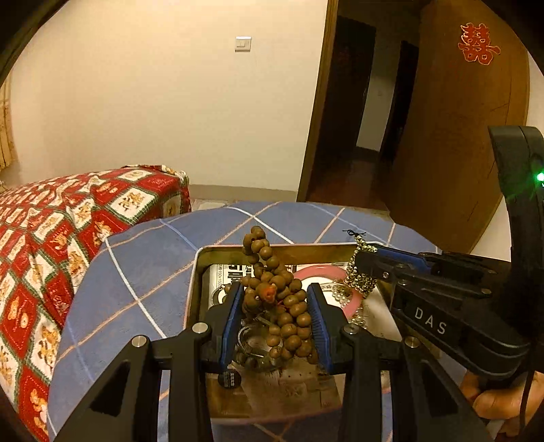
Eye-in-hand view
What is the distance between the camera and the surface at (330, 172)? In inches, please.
81.2 inches.

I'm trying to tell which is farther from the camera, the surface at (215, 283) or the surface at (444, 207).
The surface at (444, 207).

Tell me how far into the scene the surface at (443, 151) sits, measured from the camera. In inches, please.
35.4 inches.

